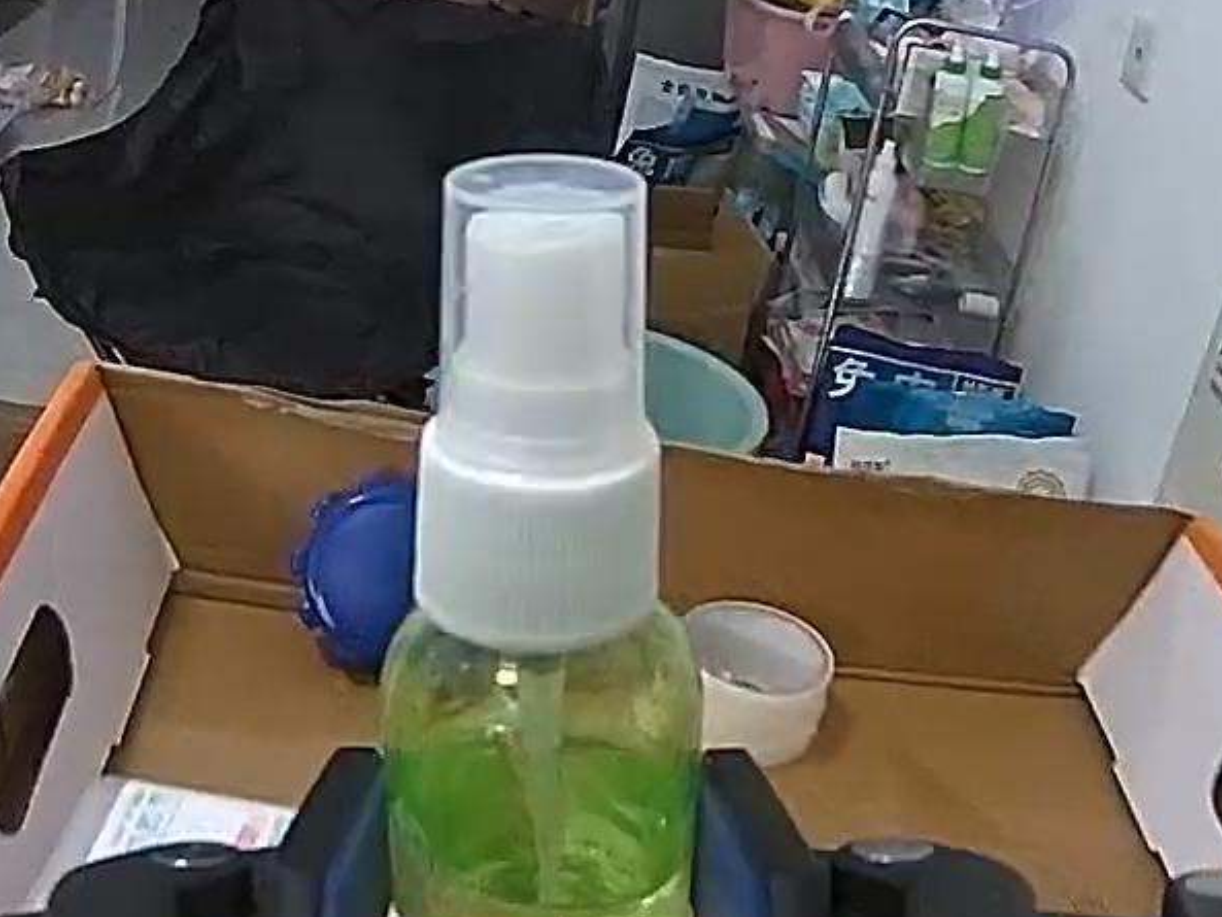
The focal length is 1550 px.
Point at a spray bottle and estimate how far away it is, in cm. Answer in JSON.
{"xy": [536, 674], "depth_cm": 12.8}
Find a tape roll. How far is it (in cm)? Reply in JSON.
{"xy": [765, 666], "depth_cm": 42.4}
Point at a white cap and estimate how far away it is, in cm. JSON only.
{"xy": [536, 460], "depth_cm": 12.5}
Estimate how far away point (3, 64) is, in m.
2.987
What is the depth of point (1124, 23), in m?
1.759
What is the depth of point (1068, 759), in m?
0.432
